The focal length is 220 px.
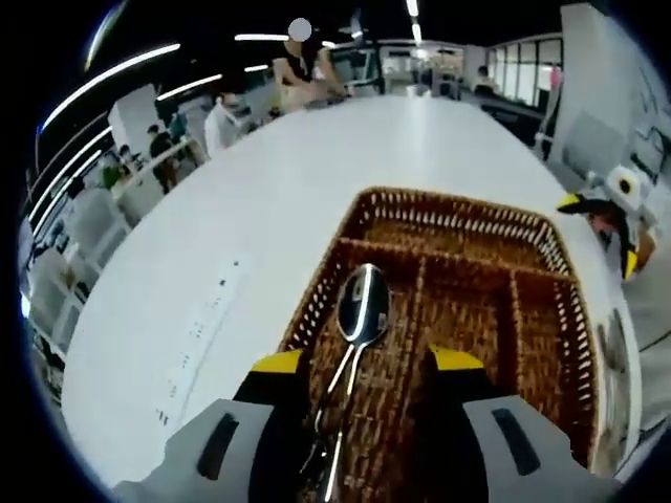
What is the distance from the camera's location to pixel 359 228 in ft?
0.836

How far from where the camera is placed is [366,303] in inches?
6.53

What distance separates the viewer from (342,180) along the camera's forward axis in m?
0.382

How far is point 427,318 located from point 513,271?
89 millimetres

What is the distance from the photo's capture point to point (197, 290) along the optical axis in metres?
0.243

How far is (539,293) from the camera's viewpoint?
0.165 meters

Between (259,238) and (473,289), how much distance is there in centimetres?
27.8

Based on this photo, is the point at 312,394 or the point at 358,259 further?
the point at 358,259

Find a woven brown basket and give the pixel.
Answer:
[566,346]

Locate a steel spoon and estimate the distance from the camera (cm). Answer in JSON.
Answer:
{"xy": [363, 305], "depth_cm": 16.6}

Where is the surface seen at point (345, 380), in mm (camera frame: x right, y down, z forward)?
(-7, 97, 158)

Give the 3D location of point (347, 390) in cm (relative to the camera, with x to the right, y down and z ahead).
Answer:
(-0.5, 10.1, 15.0)

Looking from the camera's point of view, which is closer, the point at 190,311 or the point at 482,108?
the point at 190,311

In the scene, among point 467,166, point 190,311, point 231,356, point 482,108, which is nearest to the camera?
point 231,356

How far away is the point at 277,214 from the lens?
0.334 m

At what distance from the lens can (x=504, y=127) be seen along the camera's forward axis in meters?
1.893

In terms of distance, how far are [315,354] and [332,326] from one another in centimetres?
3.1

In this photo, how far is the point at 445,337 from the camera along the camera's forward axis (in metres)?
0.172

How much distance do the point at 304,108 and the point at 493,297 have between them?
1.417m
